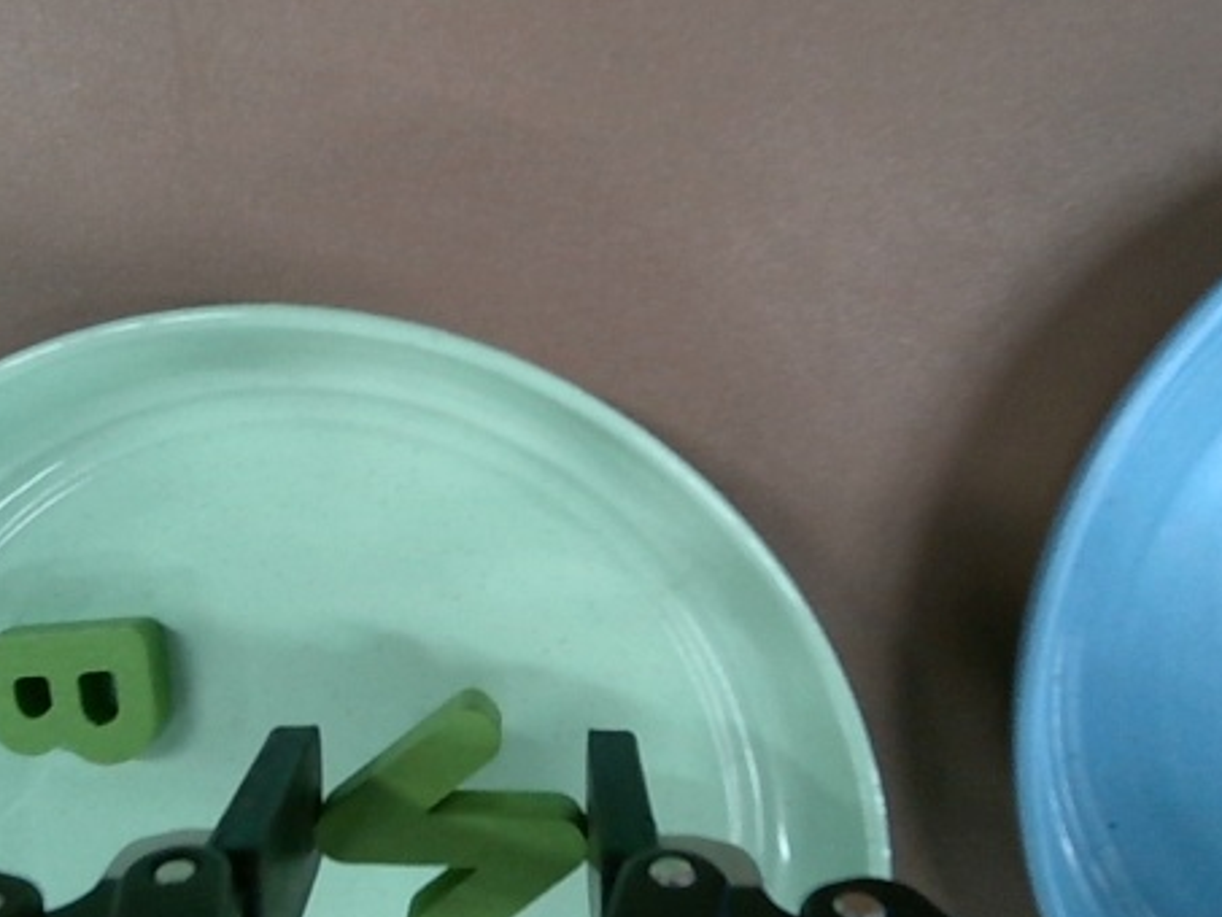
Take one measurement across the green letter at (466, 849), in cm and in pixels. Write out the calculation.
True size ≈ 3.0 cm
Edge pixels: (385, 751), (519, 913)
Apparent size = √((519 - 385)² + (913 - 751)²) = 210 px
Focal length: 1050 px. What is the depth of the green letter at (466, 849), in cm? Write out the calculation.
Depth = focal length · true size / apparent size = 1050 · 3.0 / 210 = 15.0 cm
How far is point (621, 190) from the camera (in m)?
0.181
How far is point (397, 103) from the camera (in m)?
0.180
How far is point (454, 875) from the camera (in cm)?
15.0
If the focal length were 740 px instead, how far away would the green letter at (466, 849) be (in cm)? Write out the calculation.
Depth = focal length · true size / apparent size = 740 · 3.0 / 210 = 10.6 cm
